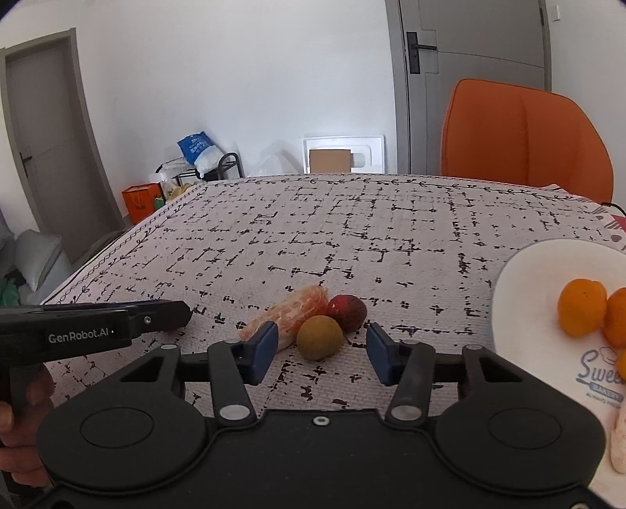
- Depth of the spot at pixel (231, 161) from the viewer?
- 1.764 metres
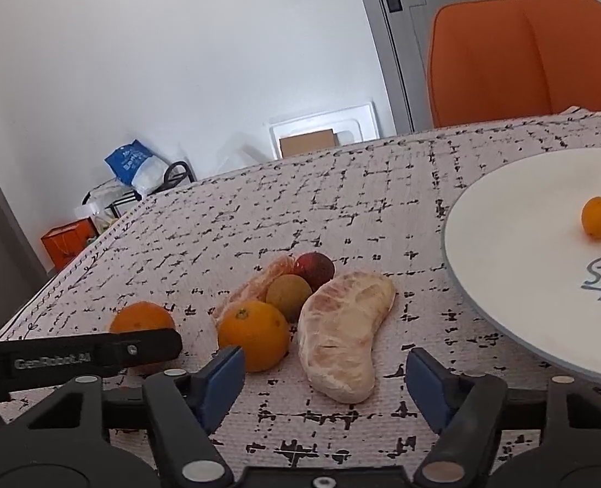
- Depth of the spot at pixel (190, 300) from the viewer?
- 0.289 metres
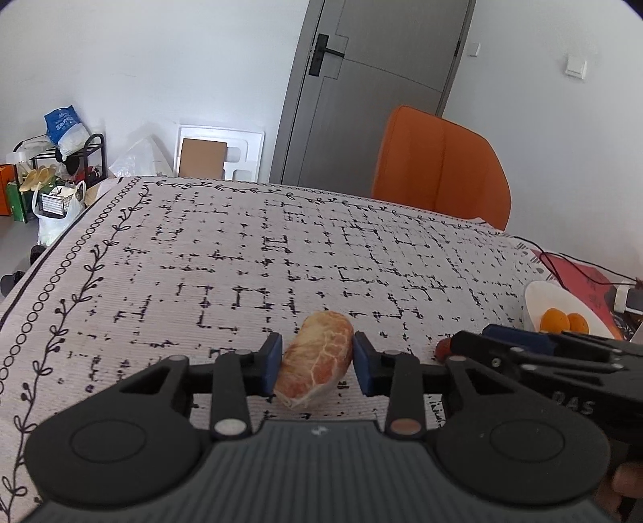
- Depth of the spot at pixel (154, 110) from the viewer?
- 1.242 metres
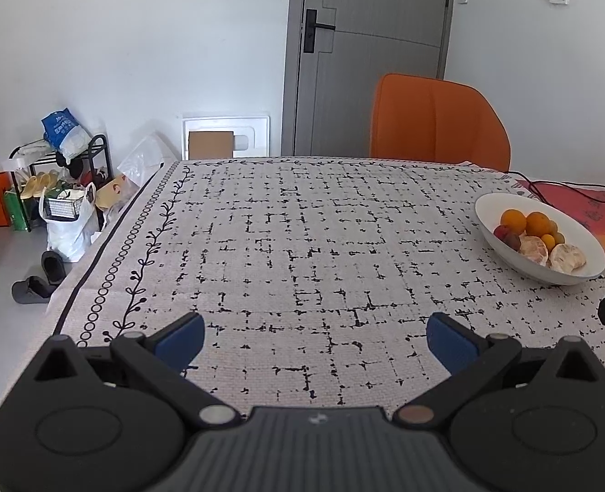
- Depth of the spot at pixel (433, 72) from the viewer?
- 1.628 metres
